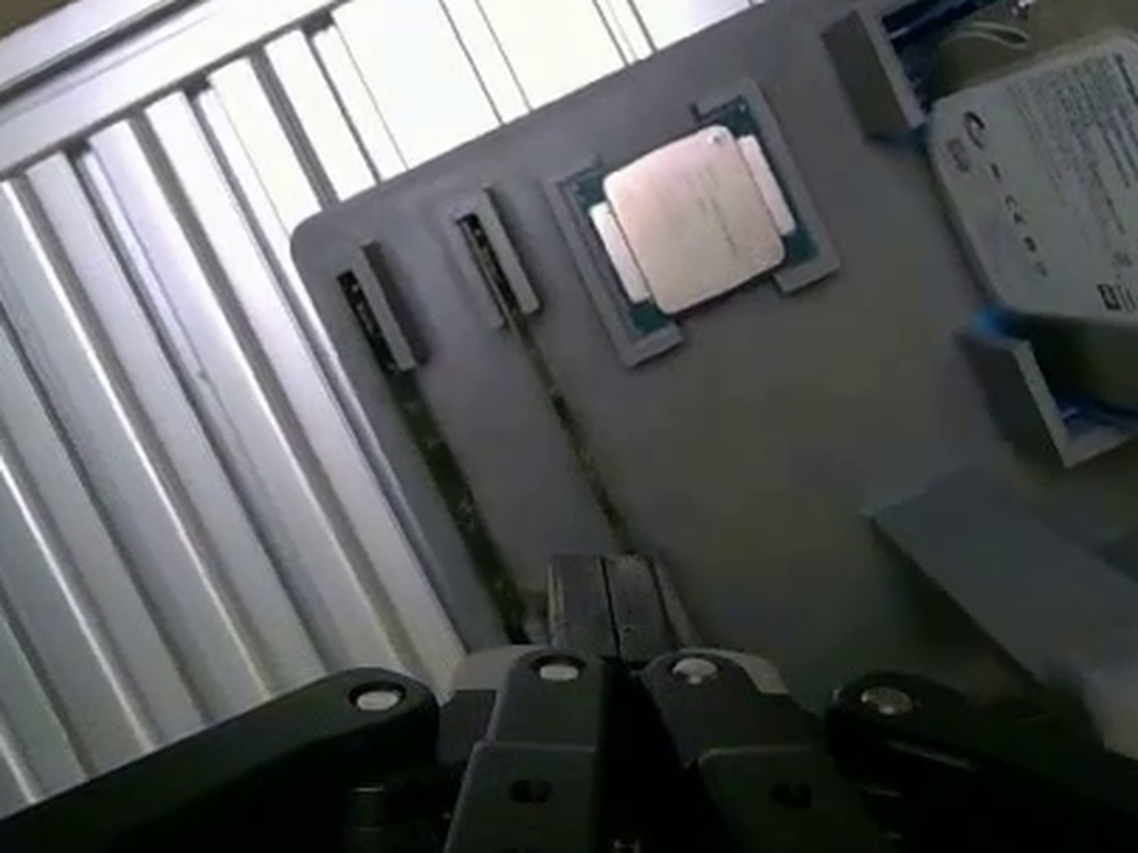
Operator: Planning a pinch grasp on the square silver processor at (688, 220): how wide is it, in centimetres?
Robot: 5.0 centimetres.
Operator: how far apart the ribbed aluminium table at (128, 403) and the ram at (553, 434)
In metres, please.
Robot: 0.127 metres.
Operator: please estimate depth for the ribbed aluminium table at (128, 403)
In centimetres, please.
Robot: 32.9 centimetres.
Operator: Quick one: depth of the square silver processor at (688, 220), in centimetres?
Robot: 29.7 centimetres.
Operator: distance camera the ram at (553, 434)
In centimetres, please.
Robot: 31.5 centimetres.
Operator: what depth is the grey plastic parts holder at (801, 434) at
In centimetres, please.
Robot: 31.2 centimetres.
